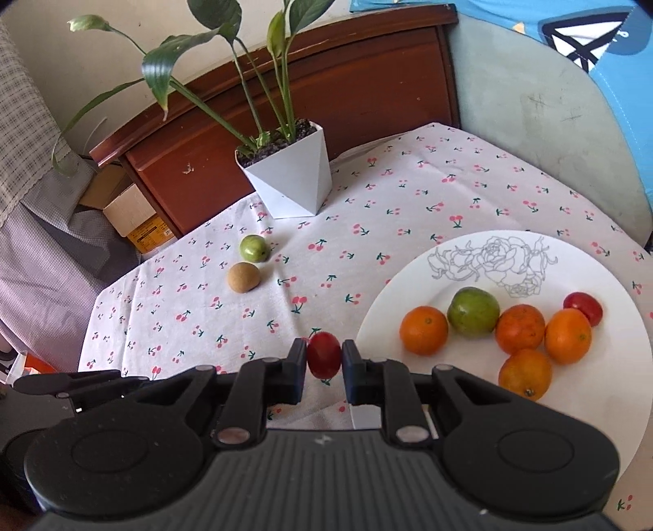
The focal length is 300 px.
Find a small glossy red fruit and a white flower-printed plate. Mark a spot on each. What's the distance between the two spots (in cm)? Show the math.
Small glossy red fruit: pixel (323, 354), depth ~ 13.2 cm
White flower-printed plate: pixel (412, 281), depth ~ 20.2 cm
Difference across the image ~ 6.9 cm
Depth difference = 20.2 - 13.2 = 7.0 cm
Total distance = sqrt(difference across the image**2 + depth difference**2) = sqrt(6.9**2 + 7.0**2) = 9.8 cm
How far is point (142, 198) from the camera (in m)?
0.445
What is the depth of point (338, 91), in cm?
31.9
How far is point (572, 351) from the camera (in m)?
0.119
